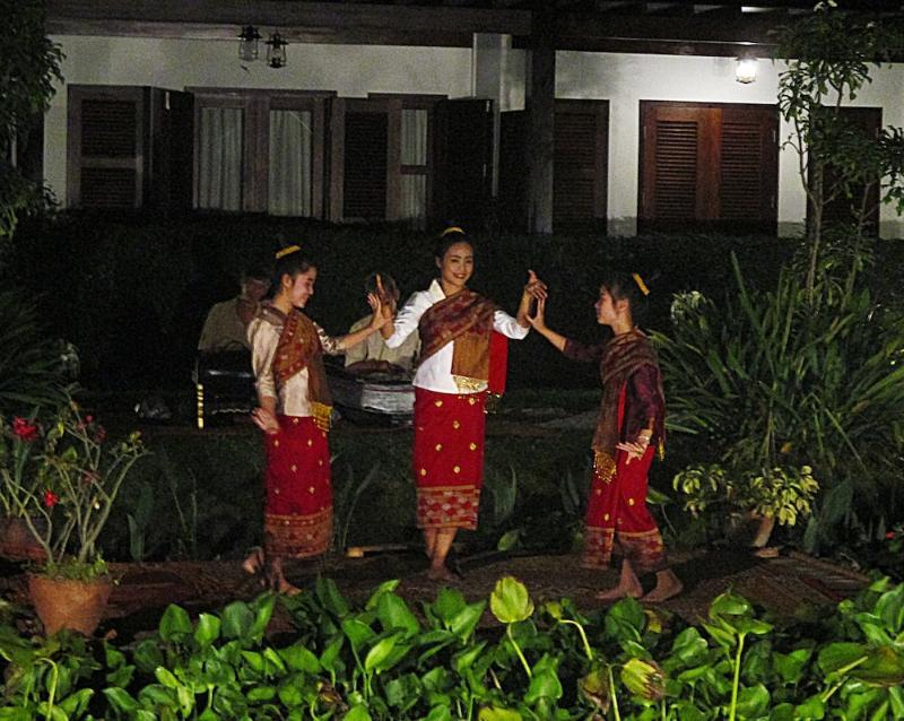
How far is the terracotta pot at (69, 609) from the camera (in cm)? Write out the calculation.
Opposite edges: (28, 590), (112, 590)
True span ≈ 28.8 cm
Span in the image = 112 - 28 = 84 px
Focal length ≈ 2040 px
Distance from the camera = focal length · true span / span in the image = 2040 · 28.8 / 84 = 699.4 cm
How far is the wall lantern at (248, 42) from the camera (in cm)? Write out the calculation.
Opposite edges: (251, 25), (246, 62)
True span ≈ 30.4 cm
Span in the image = √((251 - 246)² + (62 - 25)²) = 37 px
Distance from the camera = focal length · true span / span in the image = 2040 · 30.4 / 37 = 1676.1 cm
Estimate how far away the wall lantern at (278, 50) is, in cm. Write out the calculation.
Opposite edges: (277, 32), (277, 69)
True span ≈ 30.7 cm
Span in the image = 69 - 32 = 37 px
Distance from the camera = focal length · true span / span in the image = 2040 · 30.7 / 37 = 1692.6 cm
